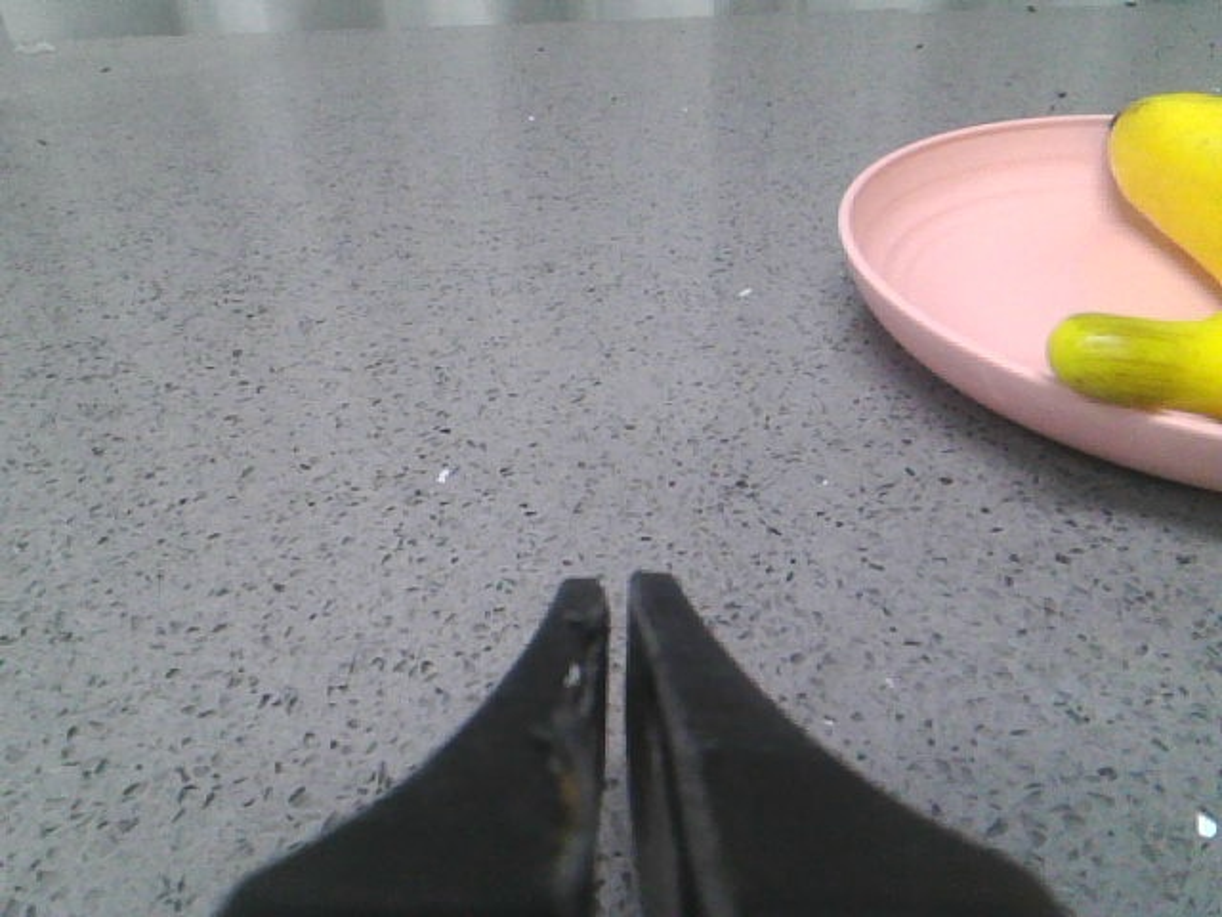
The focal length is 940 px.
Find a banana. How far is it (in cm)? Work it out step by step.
Location: (1146, 352)
Edge pixels: (1135, 318), (1135, 407)
Apparent span = 407 - 318 = 89 px
True span ≈ 1.8 cm
Depth = focal length * true span / apparent span = 940 * 1.8 / 89 = 19.0 cm
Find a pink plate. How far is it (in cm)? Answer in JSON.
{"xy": [955, 251], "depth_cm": 29.5}
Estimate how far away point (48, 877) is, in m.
0.139
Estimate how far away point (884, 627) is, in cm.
17.7
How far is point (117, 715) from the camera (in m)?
0.163
